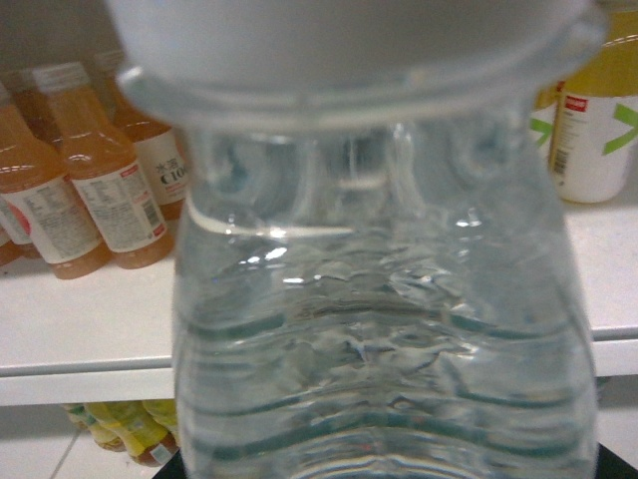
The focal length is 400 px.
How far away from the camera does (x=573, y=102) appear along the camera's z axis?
13.06 inches

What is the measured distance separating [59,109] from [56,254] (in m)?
0.150

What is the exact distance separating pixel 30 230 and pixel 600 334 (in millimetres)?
502

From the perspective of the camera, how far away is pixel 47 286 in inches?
16.79

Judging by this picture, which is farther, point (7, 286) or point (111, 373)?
point (7, 286)

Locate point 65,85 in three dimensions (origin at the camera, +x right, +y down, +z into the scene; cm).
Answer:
(-22.7, -14.4, 34.3)

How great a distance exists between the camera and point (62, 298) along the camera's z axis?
0.404m

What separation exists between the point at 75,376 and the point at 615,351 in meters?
0.404

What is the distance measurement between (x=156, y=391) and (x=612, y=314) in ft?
1.128

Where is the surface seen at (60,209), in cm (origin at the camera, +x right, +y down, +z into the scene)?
(-26.5, -4.1, 39.3)

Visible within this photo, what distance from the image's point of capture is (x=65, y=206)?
0.395 m

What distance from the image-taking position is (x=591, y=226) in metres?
0.356

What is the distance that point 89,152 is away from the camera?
362 millimetres

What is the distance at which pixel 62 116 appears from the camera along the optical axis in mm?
350

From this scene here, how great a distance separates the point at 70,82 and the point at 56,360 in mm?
240

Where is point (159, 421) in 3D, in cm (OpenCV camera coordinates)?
(-20.5, 21.0, 48.5)

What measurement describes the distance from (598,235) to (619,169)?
6.2 cm

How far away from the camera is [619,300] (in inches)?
11.17

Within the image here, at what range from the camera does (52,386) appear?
13.00 inches

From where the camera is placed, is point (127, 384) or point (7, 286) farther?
point (7, 286)
